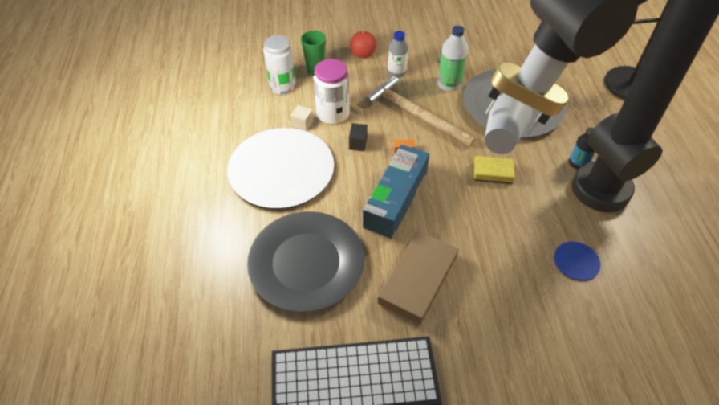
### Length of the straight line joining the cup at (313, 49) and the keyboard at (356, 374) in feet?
Estimated: 2.8 feet.

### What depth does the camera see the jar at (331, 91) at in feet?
Somewhere near 4.5 feet.

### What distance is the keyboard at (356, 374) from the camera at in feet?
Roughly 3.4 feet.

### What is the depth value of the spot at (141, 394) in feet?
Depth: 3.4 feet.

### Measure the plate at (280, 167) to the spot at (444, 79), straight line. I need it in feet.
Estimated: 1.7 feet.

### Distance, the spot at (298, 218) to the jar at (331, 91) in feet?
approx 1.1 feet

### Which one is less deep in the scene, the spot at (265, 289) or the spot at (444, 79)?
The spot at (265, 289) is closer to the camera.

